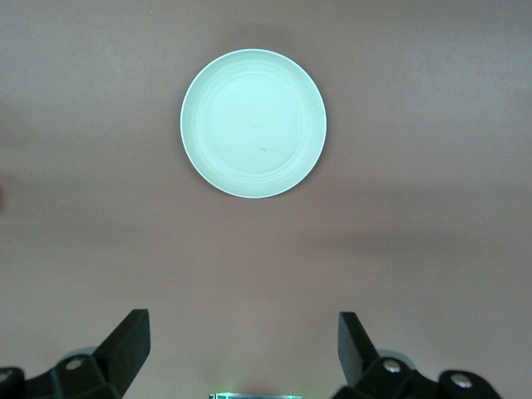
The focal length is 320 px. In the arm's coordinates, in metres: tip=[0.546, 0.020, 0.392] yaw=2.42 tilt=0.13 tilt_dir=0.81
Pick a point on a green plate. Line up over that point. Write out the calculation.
Green plate: pixel (253, 120)
Where the gripper would land: (260, 181)
Offset right in the picture ≈ -0.008 m
Offset up in the picture ≈ 0.098 m
Picture right, in the arm's axes = (cos(yaw), sin(yaw)) = (cos(2.42), sin(2.42)) = (-0.751, 0.661)
Picture up, in the arm's axes = (-sin(yaw), cos(yaw)) = (-0.661, -0.751)
Move = offset right × picture right + offset up × picture up = -0.008 × (-0.751, 0.661) + 0.098 × (-0.661, -0.751) = (-0.059, -0.079) m
Target = tip + move = (0.546, 0.020) + (-0.059, -0.079) = (0.487, -0.059) m
Distance to move = √((-0.059)² + (-0.079)²) = 0.099 m
Already lined up (within 0.02 m)? 0.099 ≥ 0.02, so no
